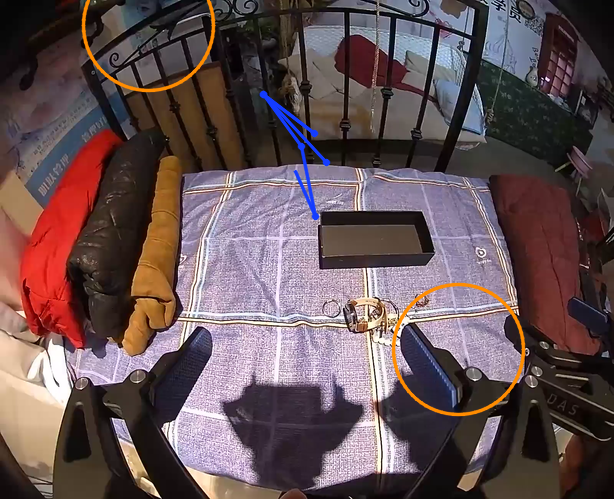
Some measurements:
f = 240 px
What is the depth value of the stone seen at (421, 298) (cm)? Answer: Approximately 36.8 cm
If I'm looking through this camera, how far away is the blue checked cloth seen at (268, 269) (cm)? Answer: Approximately 40.7 cm
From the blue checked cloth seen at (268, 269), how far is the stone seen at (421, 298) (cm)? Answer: Approximately 27.0 cm
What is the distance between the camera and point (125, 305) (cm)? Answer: Approximately 28.7 cm
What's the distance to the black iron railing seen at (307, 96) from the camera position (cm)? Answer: Approximately 55.8 cm
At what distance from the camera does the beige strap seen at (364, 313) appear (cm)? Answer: Approximately 36.6 cm
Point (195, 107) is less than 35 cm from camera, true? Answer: No
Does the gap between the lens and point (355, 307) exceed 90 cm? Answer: No
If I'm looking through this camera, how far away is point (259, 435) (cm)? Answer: Approximately 25.8 cm
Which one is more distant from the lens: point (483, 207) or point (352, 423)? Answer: Point (483, 207)
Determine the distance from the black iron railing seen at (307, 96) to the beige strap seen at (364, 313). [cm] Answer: Approximately 59.0 cm
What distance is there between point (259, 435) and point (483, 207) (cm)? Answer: Approximately 65.2 cm
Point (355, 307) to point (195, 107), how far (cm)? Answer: Approximately 77.4 cm
